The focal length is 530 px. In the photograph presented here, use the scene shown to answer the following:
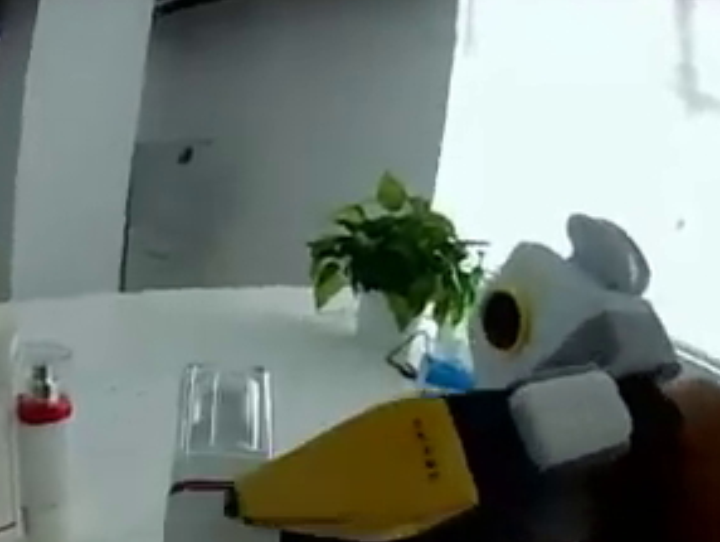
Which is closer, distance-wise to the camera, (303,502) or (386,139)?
(303,502)

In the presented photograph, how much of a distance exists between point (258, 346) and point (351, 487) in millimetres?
922

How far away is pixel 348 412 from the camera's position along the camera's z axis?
75.8 centimetres

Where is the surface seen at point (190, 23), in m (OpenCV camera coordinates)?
(-1.042, -1.849, 3.441)

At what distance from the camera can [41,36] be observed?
219.4 cm

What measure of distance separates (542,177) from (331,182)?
112.2cm

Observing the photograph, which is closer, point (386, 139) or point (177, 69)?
point (386, 139)

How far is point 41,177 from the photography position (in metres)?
2.37

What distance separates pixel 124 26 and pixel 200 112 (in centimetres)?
90.2

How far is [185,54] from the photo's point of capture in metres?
3.45

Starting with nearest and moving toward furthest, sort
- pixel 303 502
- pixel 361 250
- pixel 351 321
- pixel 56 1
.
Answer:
1. pixel 303 502
2. pixel 361 250
3. pixel 351 321
4. pixel 56 1

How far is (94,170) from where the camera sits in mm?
2610

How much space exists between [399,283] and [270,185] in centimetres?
213.2

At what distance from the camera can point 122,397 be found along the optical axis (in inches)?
24.72

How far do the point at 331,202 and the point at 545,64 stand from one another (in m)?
1.38

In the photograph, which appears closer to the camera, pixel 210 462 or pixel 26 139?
pixel 210 462

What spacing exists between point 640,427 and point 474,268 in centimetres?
111.2

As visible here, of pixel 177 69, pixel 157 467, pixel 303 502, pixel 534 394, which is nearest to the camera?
pixel 303 502

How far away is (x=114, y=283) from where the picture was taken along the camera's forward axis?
284.9 cm

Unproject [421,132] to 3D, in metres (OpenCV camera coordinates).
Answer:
(0.338, -0.710, 2.655)

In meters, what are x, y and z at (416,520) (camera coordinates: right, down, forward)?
(0.013, 0.047, 0.095)

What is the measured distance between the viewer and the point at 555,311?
18.1 cm

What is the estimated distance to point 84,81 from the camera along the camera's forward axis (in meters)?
2.44
